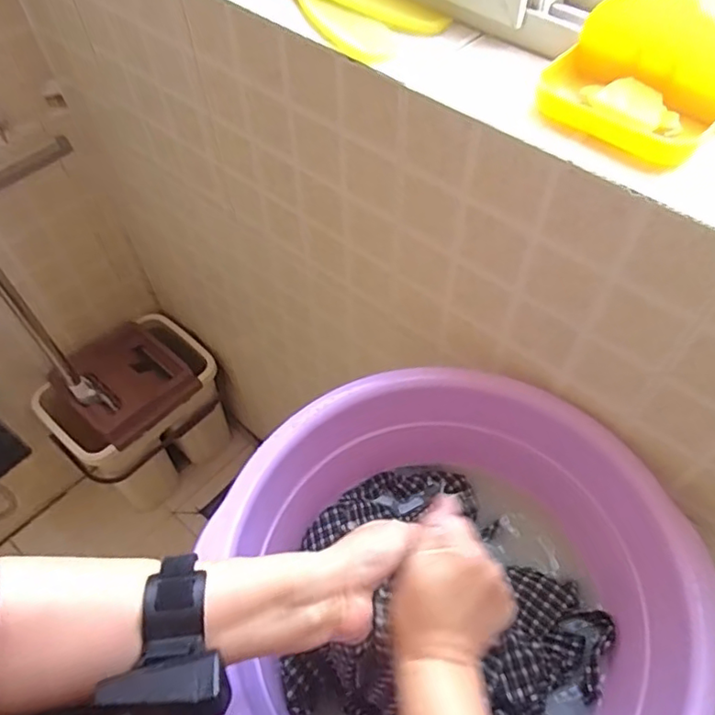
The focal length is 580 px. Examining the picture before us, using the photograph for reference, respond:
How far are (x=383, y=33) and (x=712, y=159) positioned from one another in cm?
31.3

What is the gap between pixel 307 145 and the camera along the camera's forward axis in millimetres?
638

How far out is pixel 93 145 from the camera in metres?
1.042

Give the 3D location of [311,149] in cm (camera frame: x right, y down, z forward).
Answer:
(-4.7, -22.4, 63.9)

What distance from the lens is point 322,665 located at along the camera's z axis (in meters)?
0.544

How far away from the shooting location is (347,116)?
1.825 ft

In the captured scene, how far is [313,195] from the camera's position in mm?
699

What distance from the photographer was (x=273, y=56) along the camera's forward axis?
0.557 m

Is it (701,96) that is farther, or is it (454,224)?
(454,224)

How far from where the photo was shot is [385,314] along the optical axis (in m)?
0.754

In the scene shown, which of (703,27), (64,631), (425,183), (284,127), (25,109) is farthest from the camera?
(25,109)

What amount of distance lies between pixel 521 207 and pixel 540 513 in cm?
39.7

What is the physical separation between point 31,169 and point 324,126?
2.030 feet

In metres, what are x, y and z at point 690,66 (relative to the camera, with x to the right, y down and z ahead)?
(0.256, -0.222, 0.434)

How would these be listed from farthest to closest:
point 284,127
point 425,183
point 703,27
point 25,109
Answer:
point 25,109 > point 284,127 > point 425,183 > point 703,27

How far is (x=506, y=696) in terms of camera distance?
49.8 cm

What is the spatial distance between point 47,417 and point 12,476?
142 mm

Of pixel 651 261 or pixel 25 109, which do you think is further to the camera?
pixel 25 109

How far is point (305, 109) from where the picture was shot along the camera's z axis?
0.591 meters

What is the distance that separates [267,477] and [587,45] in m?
0.462

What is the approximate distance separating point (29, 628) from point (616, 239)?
470 millimetres

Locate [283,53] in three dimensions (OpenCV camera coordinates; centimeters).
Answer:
(-6.6, -27.8, 54.8)

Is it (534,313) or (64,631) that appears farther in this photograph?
(534,313)
